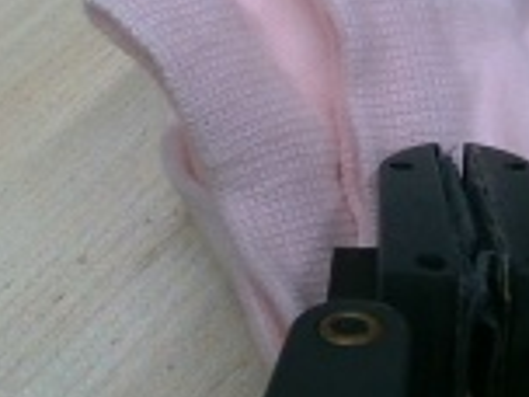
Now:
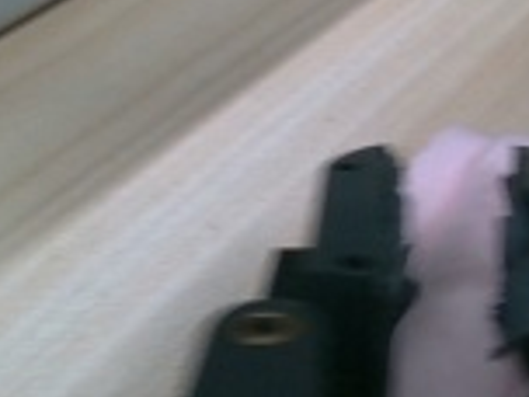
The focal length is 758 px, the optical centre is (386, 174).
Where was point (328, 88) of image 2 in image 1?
out of view
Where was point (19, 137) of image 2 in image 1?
out of view
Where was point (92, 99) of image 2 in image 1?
out of view
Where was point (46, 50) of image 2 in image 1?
out of view
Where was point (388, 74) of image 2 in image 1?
out of view
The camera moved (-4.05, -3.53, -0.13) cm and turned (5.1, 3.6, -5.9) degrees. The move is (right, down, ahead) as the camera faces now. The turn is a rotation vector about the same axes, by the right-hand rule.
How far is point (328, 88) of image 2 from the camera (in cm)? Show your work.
In image 1: out of view, so can't triangulate
Depth by eye ≈ 15.9 cm
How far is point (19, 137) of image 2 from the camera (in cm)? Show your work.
In image 1: out of view, so can't triangulate
Depth by eye ≈ 14.1 cm
